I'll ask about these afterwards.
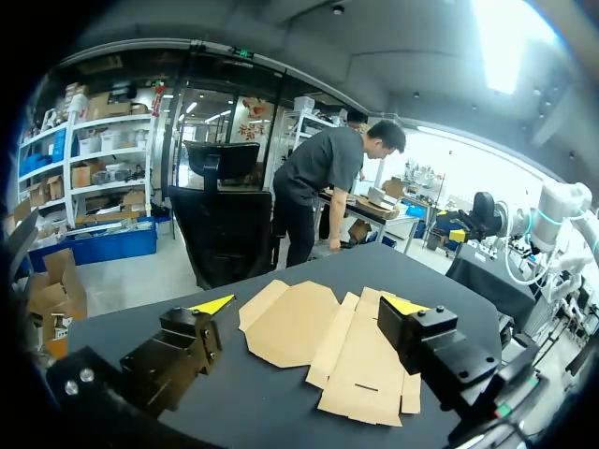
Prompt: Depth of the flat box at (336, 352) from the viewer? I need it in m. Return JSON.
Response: {"result_m": 0.32}

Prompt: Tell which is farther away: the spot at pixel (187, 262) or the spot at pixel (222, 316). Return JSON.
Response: {"result": "spot at pixel (187, 262)"}

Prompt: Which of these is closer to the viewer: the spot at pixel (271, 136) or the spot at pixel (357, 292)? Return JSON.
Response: {"result": "spot at pixel (357, 292)"}

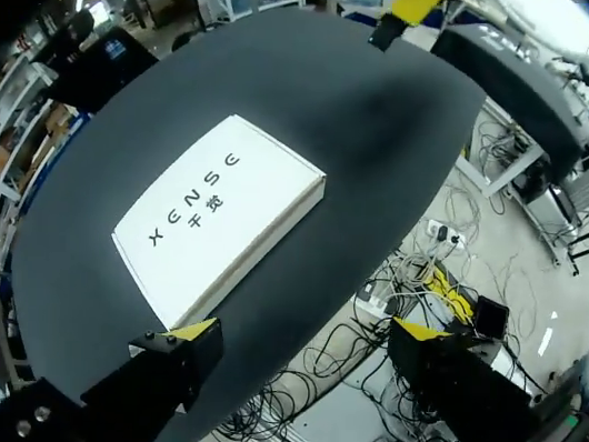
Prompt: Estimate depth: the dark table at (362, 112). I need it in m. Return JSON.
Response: {"result_m": 0.29}

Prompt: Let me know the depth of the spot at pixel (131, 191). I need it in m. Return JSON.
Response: {"result_m": 0.28}

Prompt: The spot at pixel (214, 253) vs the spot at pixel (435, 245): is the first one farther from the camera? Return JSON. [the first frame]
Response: {"result": false}

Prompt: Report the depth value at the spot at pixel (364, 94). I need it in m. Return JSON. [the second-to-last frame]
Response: {"result_m": 3.18}

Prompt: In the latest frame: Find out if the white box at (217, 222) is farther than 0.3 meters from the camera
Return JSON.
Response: {"result": false}

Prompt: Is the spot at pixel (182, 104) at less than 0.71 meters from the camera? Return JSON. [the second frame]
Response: {"result": true}

